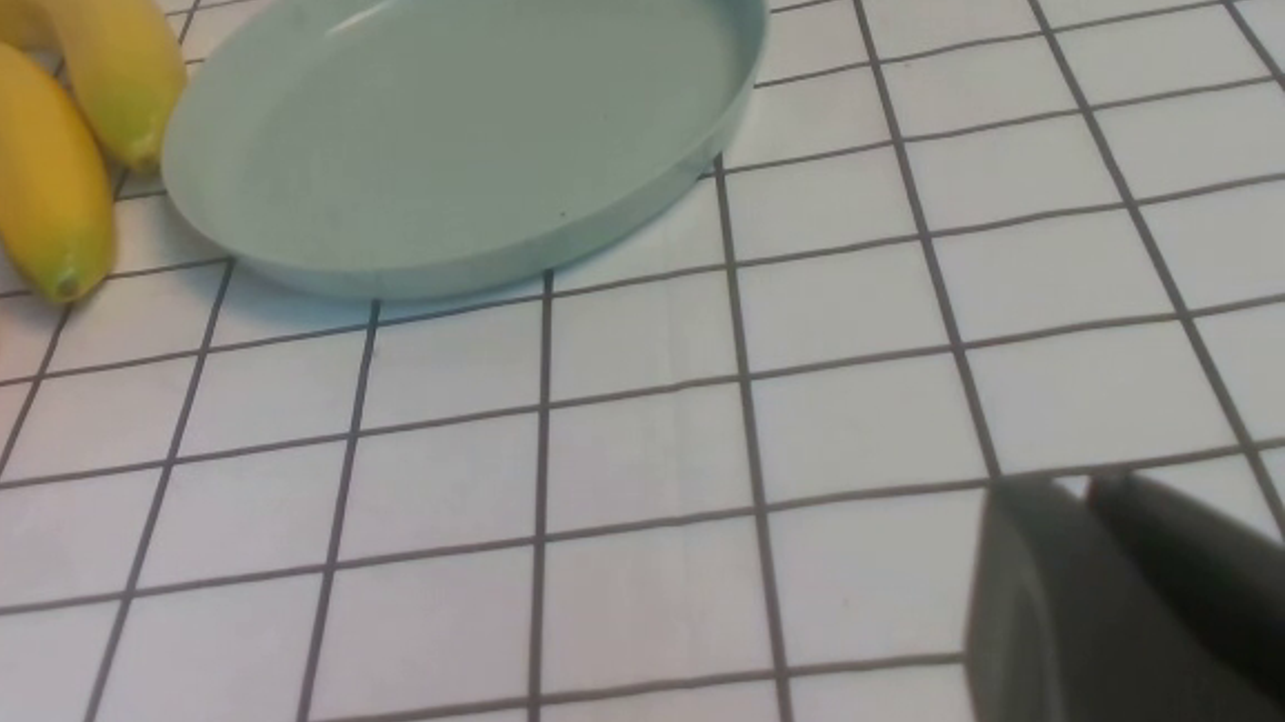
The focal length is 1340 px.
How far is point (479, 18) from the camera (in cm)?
47.8
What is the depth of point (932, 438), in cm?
30.0
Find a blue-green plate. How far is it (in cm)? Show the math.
Position in the image: (467, 107)
Edge pixels: (175, 205), (764, 9)
Size in pixels = √((764 - 175)² + (205 - 9)²) = 621 px
Physical size ≈ 18.9 cm
Depth = focal length · physical size / size in pixels = 1340 · 18.9 / 621 = 40.8 cm
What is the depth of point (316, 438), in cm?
34.4
